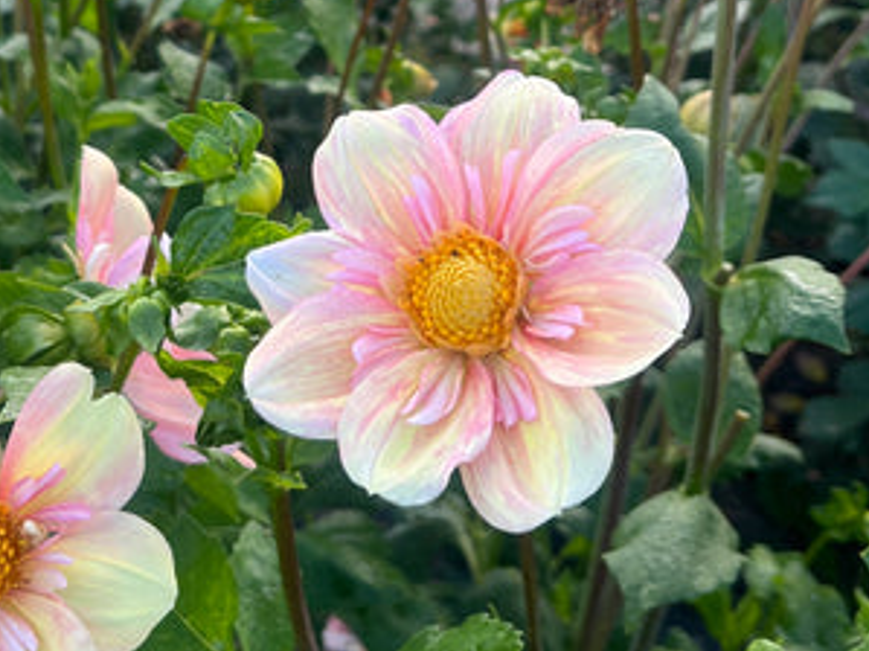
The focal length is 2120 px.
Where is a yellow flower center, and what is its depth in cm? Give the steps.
Location: (466, 294)
Edge pixels: (460, 228), (469, 356)
Span in the image = sqrt((469 - 460)^2 + (356 - 228)^2) = 128 px
Real span ≈ 2.8 cm
Distance = focal length * real span / span in the image = 2120 * 2.8 / 128 = 46.4 cm
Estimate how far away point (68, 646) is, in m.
0.45
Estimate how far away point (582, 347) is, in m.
0.46
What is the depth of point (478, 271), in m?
0.46
